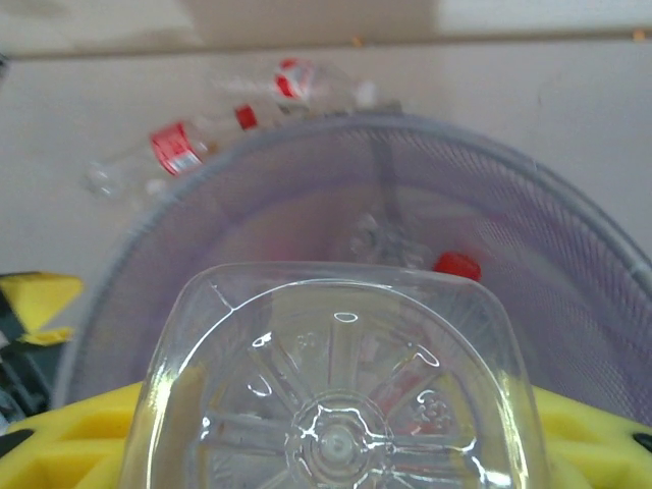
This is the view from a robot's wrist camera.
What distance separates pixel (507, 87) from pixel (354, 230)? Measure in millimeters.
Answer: Around 336 millimeters.
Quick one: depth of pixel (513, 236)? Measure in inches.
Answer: Somewhere near 7.7 inches.
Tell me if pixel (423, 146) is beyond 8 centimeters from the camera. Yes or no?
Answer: Yes
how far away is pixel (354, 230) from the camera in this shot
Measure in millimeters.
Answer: Estimated at 261 millimeters.
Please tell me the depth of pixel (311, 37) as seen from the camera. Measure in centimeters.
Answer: It's roughly 55.6 centimeters from the lens.
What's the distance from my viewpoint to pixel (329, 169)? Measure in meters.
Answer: Looks like 0.207 meters.
